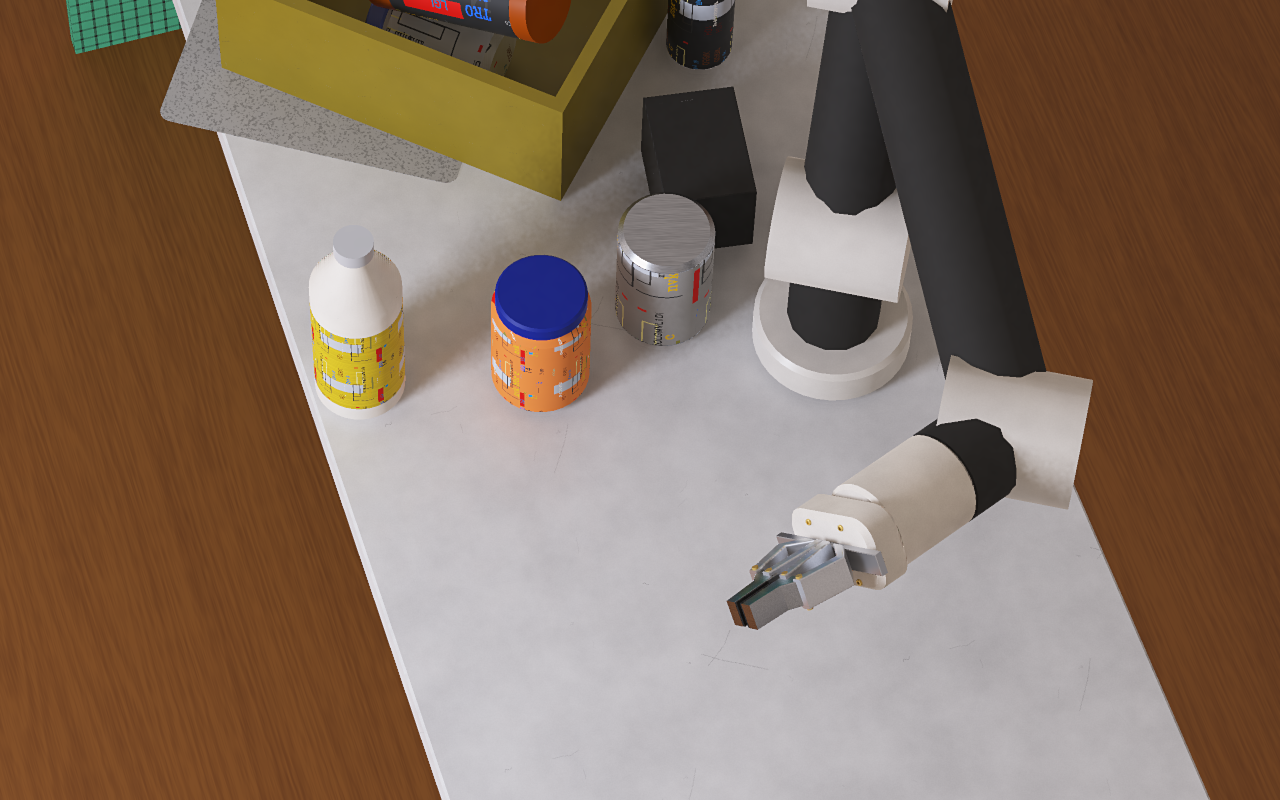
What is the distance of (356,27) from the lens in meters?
3.582

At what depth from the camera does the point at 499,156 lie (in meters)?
3.633

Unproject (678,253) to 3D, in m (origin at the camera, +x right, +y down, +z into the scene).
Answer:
(0.029, -0.111, 3.492)

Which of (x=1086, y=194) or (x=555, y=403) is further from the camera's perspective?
(x=1086, y=194)

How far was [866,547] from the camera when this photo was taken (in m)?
3.144

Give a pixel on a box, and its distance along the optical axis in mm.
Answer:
(702, 158), 3583 mm

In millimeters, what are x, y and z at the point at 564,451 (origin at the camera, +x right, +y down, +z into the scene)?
(-58, 39, 3526)

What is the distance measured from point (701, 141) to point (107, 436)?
3.358ft

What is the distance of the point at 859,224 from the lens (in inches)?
134.44

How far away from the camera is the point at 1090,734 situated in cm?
341.0

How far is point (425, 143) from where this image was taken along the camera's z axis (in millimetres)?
3665

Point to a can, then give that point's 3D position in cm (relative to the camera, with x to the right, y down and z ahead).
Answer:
(664,268), at (1.8, -9.9, 348.6)

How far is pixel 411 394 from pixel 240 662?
0.807m

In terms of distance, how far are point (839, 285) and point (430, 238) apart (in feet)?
1.195

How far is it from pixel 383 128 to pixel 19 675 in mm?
851

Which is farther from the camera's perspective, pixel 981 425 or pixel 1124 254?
pixel 1124 254

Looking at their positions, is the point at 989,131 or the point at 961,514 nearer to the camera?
the point at 961,514

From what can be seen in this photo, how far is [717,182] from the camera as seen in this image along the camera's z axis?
3.572 metres

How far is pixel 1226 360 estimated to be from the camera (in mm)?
4495
